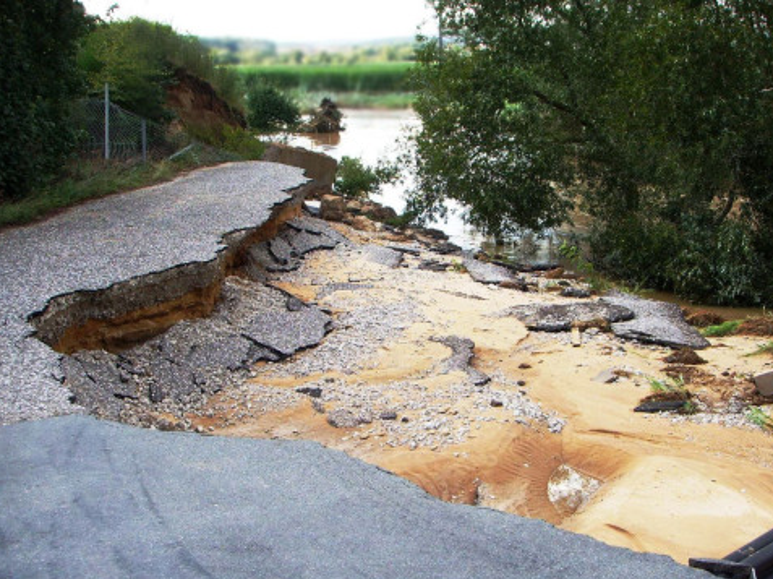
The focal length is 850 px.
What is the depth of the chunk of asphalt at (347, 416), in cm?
635.5
